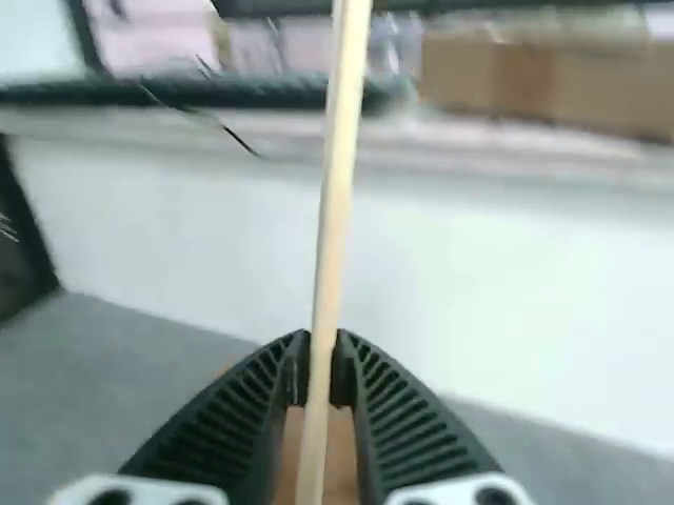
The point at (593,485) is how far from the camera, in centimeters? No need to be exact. about 38 cm
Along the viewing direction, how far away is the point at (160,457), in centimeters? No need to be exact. about 8 cm
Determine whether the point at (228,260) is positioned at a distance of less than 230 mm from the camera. no
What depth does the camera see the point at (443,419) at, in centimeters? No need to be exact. about 9 cm
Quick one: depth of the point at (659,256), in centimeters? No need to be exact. about 34 cm
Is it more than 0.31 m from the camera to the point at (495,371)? yes
